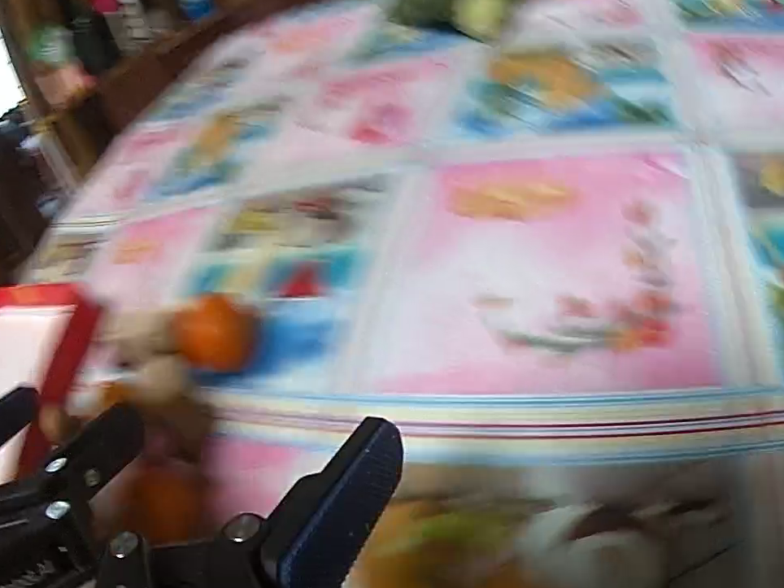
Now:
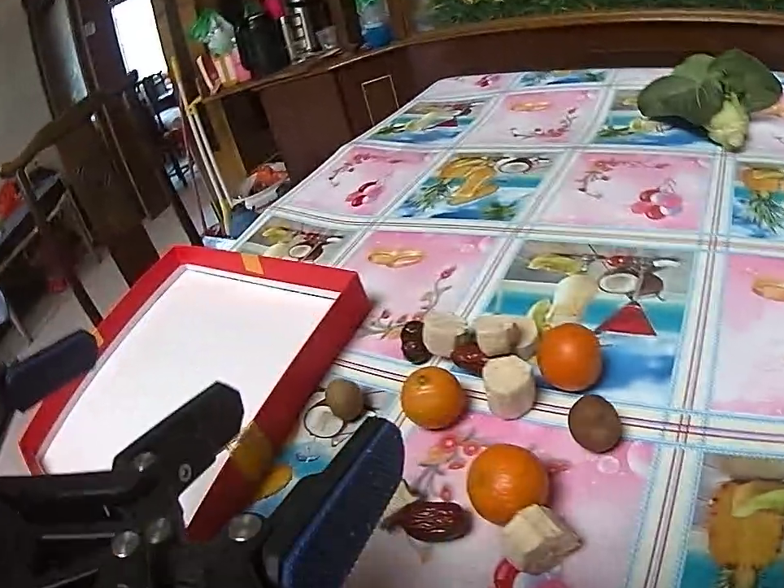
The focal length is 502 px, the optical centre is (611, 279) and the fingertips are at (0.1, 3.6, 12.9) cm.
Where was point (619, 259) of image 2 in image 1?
[317, 203]
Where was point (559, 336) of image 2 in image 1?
[197, 313]
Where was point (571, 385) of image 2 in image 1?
[217, 377]
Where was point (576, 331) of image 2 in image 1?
[215, 303]
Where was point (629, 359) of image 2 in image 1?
[288, 333]
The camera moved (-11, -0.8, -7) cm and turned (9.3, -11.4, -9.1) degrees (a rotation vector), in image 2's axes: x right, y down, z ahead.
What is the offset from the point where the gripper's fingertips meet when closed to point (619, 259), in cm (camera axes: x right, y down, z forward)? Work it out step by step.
Same point in image 1: (317, 203)
Lens distortion: too large to triangulate
Depth: about 33.7 cm
Right of the camera = (x - centre x) * depth / focal length = (619 - 611) * 33.7 / 502 = 0.5 cm
Down from the camera = (y - centre y) * depth / focal length = (259 - 279) * 33.7 / 502 = -1.3 cm
Offset = (right, down, depth) - fingertips = (0.5, -1.3, 33.7) - (0.1, 3.6, 12.9) = (0.4, -4.9, 20.8) cm
Between the fingers? no
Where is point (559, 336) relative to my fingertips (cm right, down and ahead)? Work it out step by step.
Same point in image 1: (197, 313)
Lens distortion: too large to triangulate
Depth: about 24.7 cm
Right of the camera = (x - centre x) * depth / focal length = (559 - 611) * 24.7 / 502 = -2.6 cm
Down from the camera = (y - centre y) * depth / focal length = (336 - 279) * 24.7 / 502 = 2.8 cm
Offset = (right, down, depth) - fingertips = (-2.6, 2.8, 24.7) - (0.1, 3.6, 12.9) = (-2.7, -0.8, 11.8) cm
Between the fingers? no
